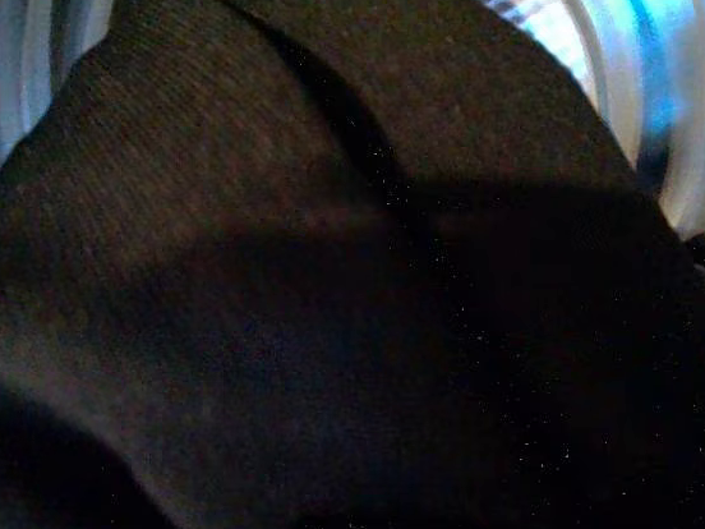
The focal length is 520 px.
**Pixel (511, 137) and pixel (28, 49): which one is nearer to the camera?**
Pixel (511, 137).

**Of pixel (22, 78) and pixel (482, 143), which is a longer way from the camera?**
Pixel (22, 78).

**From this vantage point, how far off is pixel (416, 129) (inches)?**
2.6 inches.

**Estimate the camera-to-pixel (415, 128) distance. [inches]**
2.6 inches.

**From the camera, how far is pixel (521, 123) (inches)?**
2.6 inches.

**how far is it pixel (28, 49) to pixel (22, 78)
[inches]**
0.8 inches.

